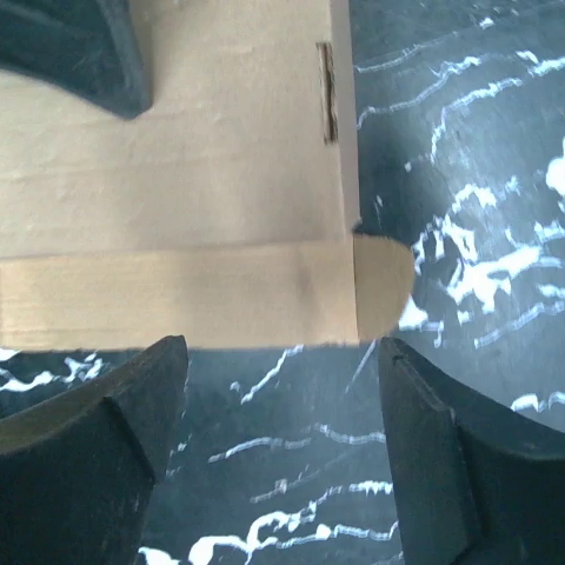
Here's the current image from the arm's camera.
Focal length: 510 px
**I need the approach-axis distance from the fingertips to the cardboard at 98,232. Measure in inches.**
About 1.9 inches, forward only.

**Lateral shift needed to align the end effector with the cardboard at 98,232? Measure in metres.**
Approximately 0.065 metres to the left.

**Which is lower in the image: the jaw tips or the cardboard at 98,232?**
The jaw tips are lower in the image.

